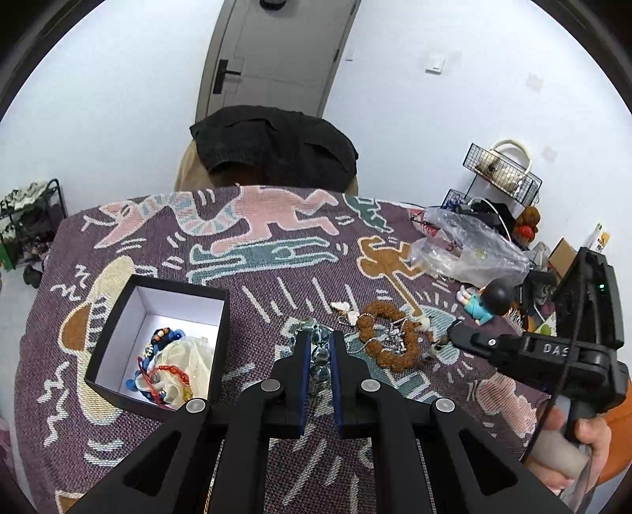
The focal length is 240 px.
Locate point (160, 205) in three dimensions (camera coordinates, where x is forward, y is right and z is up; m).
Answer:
(0.334, -0.263, 0.116)

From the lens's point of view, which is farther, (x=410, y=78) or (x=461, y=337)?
(x=410, y=78)

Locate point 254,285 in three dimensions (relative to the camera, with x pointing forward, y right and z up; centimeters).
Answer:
(29.3, -7.8, -1.3)

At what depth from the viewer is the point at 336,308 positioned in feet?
0.965

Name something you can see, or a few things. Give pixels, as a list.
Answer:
- grey bead bracelet [318,354]

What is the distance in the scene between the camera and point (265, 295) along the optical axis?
0.943 feet

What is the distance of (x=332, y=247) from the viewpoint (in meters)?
0.399

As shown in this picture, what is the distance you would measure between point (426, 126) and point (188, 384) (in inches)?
46.96

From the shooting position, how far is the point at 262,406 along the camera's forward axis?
2.69 inches

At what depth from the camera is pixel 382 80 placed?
988mm

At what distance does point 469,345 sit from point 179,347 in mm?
244

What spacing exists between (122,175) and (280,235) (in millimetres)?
1495

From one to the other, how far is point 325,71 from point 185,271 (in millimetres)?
1717

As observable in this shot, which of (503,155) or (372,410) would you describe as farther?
(503,155)

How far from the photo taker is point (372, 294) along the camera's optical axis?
34.1cm

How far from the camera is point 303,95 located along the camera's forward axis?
1.333 meters

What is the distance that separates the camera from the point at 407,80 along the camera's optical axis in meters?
0.863

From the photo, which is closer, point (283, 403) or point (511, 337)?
point (283, 403)
